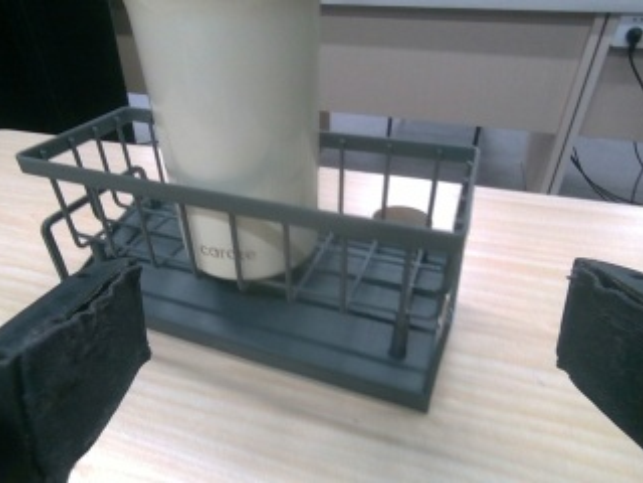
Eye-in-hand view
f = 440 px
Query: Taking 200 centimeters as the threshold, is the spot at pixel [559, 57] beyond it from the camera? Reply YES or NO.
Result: NO.
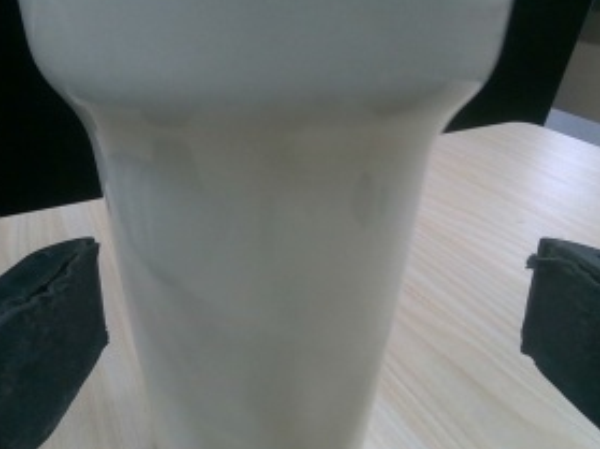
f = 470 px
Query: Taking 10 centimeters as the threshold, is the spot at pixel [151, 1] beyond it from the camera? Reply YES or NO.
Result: NO.
